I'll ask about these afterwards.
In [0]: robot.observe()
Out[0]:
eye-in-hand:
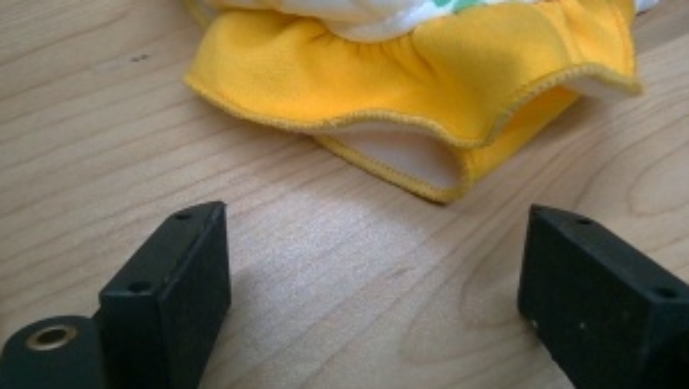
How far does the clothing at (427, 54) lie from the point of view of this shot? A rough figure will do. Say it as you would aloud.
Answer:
Eleven centimetres.
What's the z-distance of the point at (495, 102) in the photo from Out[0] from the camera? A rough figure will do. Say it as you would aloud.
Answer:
Ten centimetres.
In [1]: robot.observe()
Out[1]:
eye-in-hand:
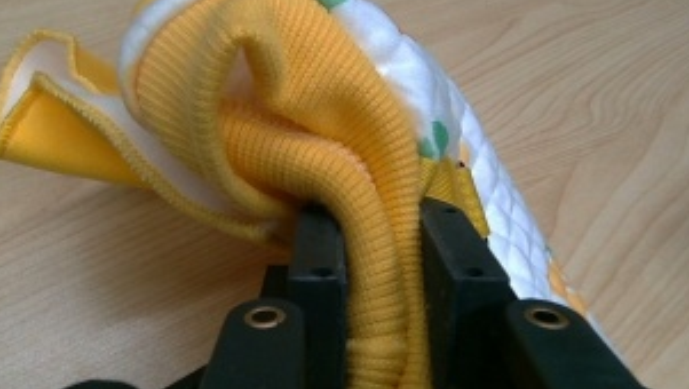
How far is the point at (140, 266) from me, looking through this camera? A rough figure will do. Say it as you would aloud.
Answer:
Eighteen centimetres.
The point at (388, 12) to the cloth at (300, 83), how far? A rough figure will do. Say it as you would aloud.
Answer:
Twenty-one centimetres.
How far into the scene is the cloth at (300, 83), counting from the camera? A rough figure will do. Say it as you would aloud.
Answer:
Nine centimetres.
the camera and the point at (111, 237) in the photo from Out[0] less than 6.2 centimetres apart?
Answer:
Nope.
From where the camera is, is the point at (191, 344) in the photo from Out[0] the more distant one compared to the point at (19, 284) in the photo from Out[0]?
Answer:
Nope.
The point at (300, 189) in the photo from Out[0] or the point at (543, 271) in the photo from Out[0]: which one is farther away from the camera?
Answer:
The point at (300, 189) in the photo from Out[0].
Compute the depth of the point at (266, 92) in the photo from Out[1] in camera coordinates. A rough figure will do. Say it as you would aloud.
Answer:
Nine centimetres.
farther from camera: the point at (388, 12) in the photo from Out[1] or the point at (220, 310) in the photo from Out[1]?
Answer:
The point at (388, 12) in the photo from Out[1].
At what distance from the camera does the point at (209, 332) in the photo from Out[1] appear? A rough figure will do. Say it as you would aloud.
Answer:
Seventeen centimetres.
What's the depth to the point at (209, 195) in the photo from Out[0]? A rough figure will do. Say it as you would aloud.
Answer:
Twelve centimetres.
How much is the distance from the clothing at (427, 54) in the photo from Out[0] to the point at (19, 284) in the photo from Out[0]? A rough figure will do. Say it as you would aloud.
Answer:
Ten centimetres.
